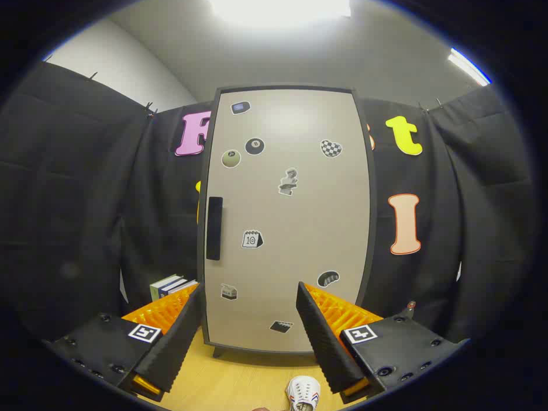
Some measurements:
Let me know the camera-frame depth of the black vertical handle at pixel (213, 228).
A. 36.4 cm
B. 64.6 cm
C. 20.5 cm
A. 36.4 cm
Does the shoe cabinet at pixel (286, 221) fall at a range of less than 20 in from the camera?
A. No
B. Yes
B. Yes
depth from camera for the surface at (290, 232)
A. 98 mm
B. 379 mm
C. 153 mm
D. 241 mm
B. 379 mm
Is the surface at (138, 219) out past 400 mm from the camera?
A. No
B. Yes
B. Yes
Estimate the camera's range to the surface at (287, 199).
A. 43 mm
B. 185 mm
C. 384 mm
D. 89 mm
C. 384 mm
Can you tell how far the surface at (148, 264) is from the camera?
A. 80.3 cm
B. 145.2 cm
A. 80.3 cm
